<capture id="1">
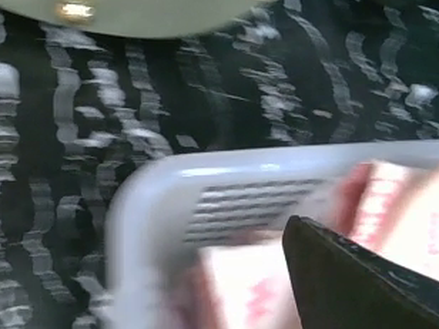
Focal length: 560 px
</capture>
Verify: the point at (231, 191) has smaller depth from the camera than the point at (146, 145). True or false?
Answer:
true
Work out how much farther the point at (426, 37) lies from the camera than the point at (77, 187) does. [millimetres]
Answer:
99
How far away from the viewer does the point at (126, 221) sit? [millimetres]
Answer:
252
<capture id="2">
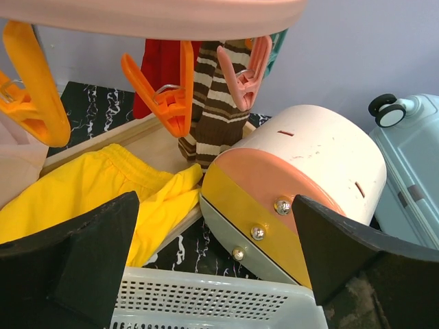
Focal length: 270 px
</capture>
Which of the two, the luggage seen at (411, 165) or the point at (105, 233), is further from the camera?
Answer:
luggage seen at (411, 165)
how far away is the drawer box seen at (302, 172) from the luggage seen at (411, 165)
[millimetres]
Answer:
374
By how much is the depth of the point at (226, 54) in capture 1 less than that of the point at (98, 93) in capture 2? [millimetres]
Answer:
226
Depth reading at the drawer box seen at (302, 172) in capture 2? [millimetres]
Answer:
297
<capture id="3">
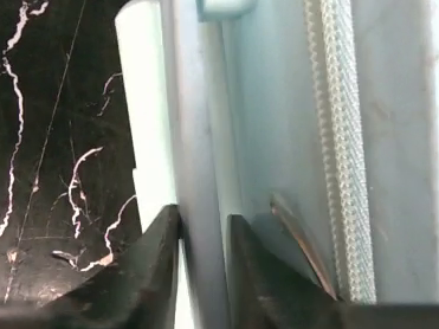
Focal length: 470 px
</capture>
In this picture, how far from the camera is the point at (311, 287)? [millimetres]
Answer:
86
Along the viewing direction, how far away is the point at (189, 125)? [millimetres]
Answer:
127
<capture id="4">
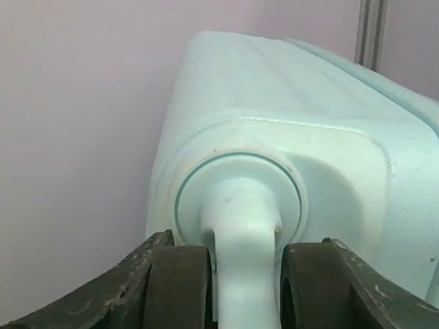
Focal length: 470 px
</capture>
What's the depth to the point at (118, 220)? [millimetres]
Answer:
633
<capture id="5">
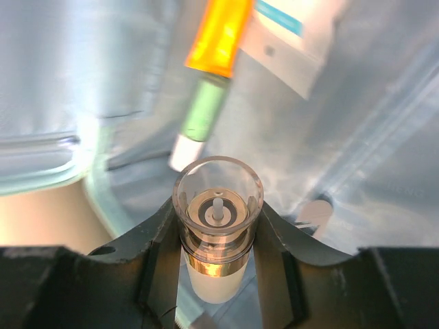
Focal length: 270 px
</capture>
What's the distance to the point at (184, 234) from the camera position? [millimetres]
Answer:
111
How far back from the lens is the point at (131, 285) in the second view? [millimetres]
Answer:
329
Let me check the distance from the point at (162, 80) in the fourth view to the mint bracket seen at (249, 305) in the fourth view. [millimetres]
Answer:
501
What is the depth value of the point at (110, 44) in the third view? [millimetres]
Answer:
190
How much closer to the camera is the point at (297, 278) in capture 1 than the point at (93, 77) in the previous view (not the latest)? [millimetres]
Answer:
402
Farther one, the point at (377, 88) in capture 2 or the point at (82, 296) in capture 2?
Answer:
point at (377, 88) in capture 2
